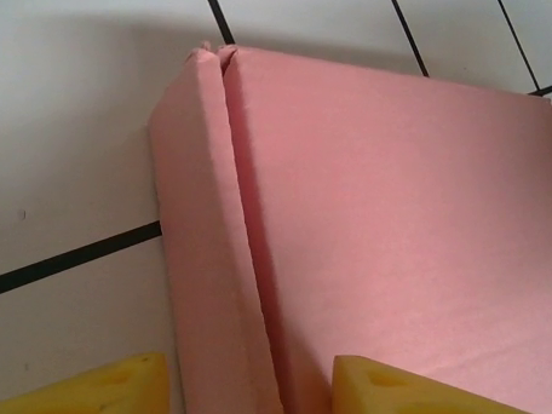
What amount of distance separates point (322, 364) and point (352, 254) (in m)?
0.025

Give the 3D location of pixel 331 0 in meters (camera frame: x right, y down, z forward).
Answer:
(0.022, -0.084, 0.195)

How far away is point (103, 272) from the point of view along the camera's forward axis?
11.7cm

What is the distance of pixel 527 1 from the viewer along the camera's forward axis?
30.4 cm

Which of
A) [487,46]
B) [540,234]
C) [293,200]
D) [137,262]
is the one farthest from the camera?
[487,46]

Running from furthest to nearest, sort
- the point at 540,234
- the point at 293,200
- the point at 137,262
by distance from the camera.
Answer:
the point at 540,234 > the point at 137,262 > the point at 293,200

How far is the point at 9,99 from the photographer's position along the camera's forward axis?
0.372 feet

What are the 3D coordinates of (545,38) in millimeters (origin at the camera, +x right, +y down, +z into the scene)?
(167, -105, 306)

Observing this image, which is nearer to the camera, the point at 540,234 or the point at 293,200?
the point at 293,200

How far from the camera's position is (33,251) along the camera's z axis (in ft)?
0.357

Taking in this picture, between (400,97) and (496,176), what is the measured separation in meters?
0.043

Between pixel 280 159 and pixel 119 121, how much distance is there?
5.3 centimetres

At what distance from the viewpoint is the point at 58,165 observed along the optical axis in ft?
0.383

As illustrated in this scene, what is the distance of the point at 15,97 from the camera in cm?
11.5

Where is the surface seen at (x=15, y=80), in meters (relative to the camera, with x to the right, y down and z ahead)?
(-0.066, -0.032, 0.115)

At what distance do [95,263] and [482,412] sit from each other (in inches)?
3.50

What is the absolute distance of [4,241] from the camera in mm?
106

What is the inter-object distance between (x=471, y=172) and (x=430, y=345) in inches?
2.15

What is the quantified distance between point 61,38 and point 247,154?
0.068 meters

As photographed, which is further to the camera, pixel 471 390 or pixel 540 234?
pixel 540 234

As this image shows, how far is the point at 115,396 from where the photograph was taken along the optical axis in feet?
0.236

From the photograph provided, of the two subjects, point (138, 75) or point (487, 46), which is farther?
point (487, 46)

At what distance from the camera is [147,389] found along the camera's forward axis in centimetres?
7.7
